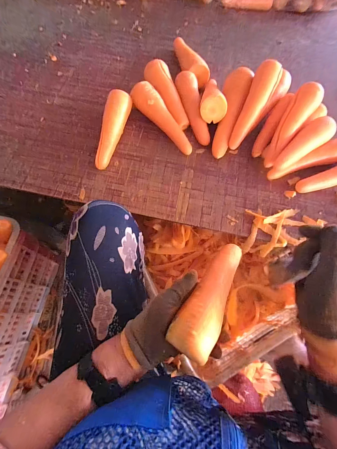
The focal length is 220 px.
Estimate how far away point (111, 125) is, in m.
0.469
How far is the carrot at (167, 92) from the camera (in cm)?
53.9
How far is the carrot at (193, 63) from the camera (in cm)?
59.3
